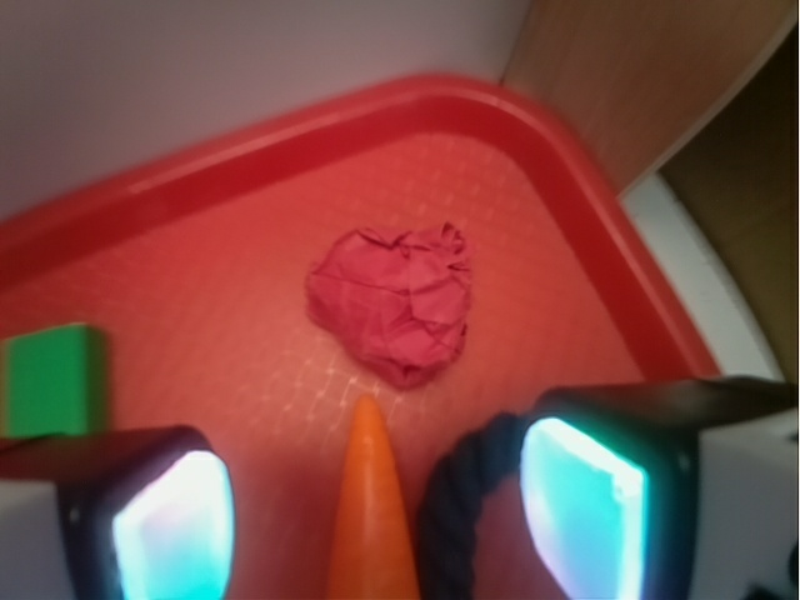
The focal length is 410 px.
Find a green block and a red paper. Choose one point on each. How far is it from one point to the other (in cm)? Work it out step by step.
Green block: pixel (50, 376), depth ≈ 12.5 cm
Red paper: pixel (395, 298), depth ≈ 10.7 cm
Gap in the image plane ≈ 11.2 cm
Depth gap = 12.5 − 10.7 = 1.8 cm
Total distance = √(gap in the image plane² + depth gap²) = √(11.2² + 1.8²) = 11.3 cm
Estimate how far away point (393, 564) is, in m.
0.106
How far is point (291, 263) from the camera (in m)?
0.152
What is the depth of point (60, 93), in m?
0.113
